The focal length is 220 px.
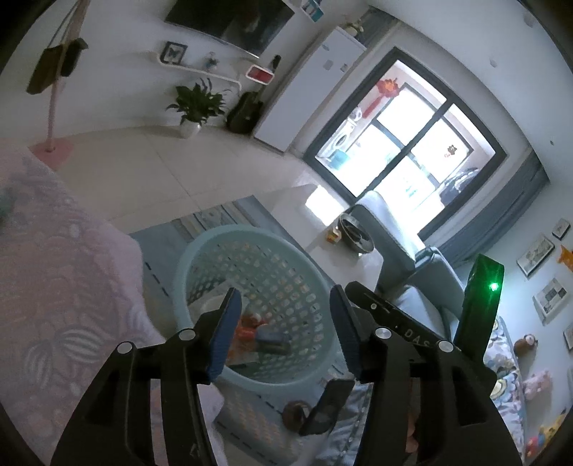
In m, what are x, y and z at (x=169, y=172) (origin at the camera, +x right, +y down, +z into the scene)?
(-0.737, -0.420, 1.227)

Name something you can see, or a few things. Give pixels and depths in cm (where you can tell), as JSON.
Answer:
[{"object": "orange cup", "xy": [246, 332]}, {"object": "pink patterned cushion", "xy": [64, 287]}, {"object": "box", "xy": [272, 339]}, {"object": "pale blue perforated basket", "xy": [201, 247], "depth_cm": 26.4}, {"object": "sofa", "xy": [423, 298], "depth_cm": 123.9}]

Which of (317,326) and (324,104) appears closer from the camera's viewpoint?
(317,326)

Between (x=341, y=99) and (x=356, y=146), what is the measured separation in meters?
0.800

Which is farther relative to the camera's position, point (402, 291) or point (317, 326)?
point (402, 291)

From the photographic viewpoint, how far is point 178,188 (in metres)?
1.196

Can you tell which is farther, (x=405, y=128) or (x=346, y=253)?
(x=405, y=128)

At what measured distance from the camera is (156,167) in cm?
118.3

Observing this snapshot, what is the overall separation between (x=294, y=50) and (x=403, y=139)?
5.706 feet

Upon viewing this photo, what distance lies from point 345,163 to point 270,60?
182.2 centimetres

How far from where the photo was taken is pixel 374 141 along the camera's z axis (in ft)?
8.785

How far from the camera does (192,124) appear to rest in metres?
1.507

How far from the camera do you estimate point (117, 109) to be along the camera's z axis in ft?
3.356

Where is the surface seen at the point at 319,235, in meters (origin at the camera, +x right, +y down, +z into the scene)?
(0.150, -0.014, 0.970)

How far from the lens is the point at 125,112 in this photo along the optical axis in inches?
43.48

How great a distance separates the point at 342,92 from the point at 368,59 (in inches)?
23.23

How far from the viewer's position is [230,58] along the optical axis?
1400mm

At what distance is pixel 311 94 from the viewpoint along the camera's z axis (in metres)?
1.996
